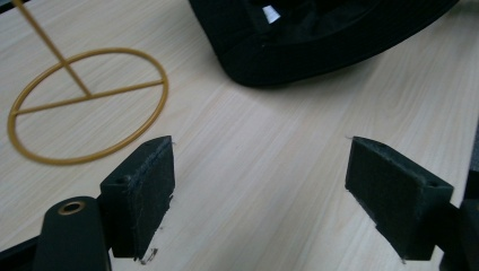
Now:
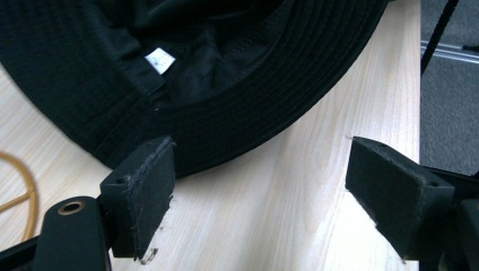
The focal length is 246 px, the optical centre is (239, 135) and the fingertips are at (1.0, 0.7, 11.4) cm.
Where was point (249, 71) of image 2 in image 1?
[347, 25]
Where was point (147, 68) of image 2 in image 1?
[262, 15]
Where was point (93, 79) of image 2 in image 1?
[229, 8]
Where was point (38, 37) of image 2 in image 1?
out of view
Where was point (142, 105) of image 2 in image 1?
[255, 39]
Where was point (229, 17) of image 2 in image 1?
out of view
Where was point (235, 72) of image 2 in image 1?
[335, 25]
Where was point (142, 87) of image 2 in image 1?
[257, 26]
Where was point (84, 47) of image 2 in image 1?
out of view
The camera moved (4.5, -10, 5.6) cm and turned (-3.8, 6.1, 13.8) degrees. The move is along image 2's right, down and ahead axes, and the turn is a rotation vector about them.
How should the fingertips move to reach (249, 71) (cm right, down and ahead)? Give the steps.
Match in image 1: (347, 25)
Lens distortion: small
Corrected for the turn = (347, 25) rotated by (3.8, -6.1, -13.8) degrees = (290, -11)
Parallax in y = -11 - 71 = -82 px
Pixels from centre = -11 - 135 = -146 px
Depth = (focal length * move down - pixels from centre * move ahead) / parallax = (246 * (-10) - (-146) * 5.6) / (-82) = (-2460 - (-817.6)) / (-82) = -1642.4 / (-82) = 20.0 cm
Right of the camera = (x - centre x) * depth / focal length = (249 - 239) * 20.0 / 246 = 0.8 cm
Down from the camera = (y - centre y) * depth / focal length = (71 - 135) * 20.0 / 246 = -5.2 cm
From the fingertips = (right, down, depth) - fingertips = (0.8, -5.2, 20.0) - (1.0, 0.7, 11.4) = (-0.2, -5.9, 8.6) cm
Would the fingertips close on that exact spot? no
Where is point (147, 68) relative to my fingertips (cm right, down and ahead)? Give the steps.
Match in image 1: (262, 15)
Lens distortion: small
Corrected for the turn = (262, 15) rotated by (3.8, -6.1, -13.8) degrees = (204, -5)
Parallax in y = -5 - 68 = -73 px
Pixels from centre = -5 - 135 = -140 px
Depth = (focal length * move down - pixels from centre * move ahead) / parallax = (246 * (-10) - (-140) * 5.6) / (-73) = (-2460 - (-784)) / (-73) = -1676 / (-73) = 23.0 cm
Right of the camera = (x - centre x) * depth / focal length = (147 - 239) * 23.0 / 246 = -8.6 cm
Down from the camera = (y - centre y) * depth / focal length = (68 - 135) * 23.0 / 246 = -6.3 cm
From the fingertips = (right, down, depth) - fingertips = (-8.6, -6.3, 23.0) - (1.0, 0.7, 11.4) = (-9.6, -7.0, 11.6) cm
Would the fingertips close on that exact spot? no
